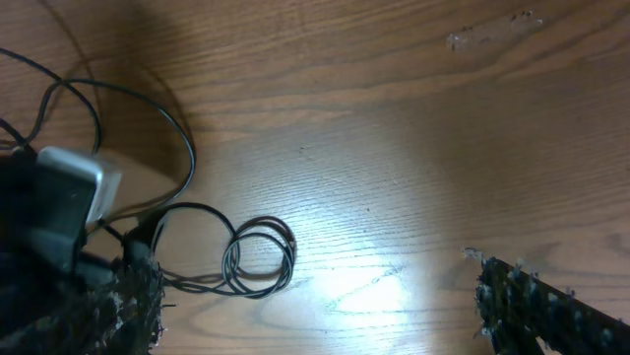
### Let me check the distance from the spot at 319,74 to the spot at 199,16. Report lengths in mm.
Around 128 mm

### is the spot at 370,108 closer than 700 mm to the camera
Yes

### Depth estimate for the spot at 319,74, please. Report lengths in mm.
Around 311 mm

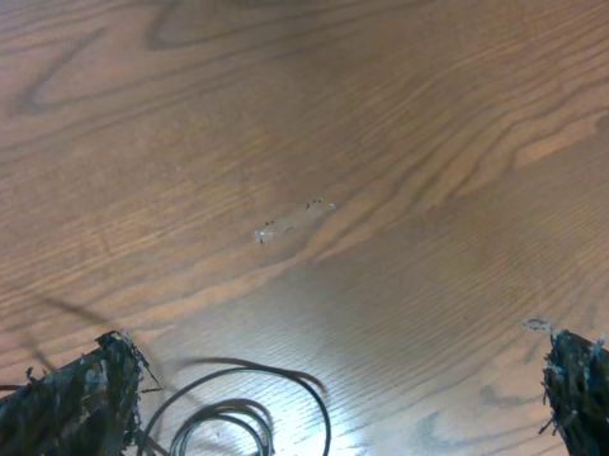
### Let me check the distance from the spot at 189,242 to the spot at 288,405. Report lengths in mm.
Around 180 mm

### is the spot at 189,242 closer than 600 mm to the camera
Yes

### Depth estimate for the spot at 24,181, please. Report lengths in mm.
Around 394 mm

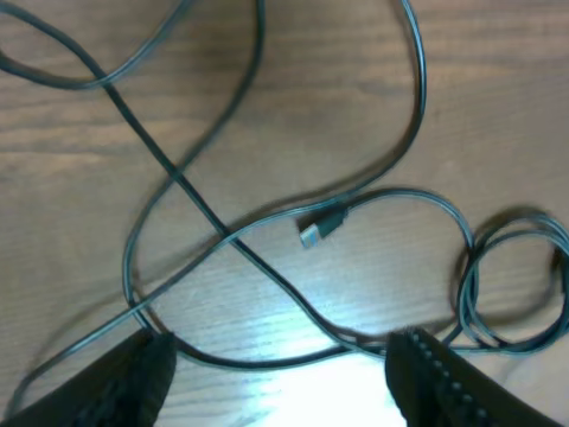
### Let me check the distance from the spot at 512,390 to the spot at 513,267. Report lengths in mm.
Around 87 mm

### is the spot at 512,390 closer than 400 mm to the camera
Yes

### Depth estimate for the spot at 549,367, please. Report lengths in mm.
Around 268 mm

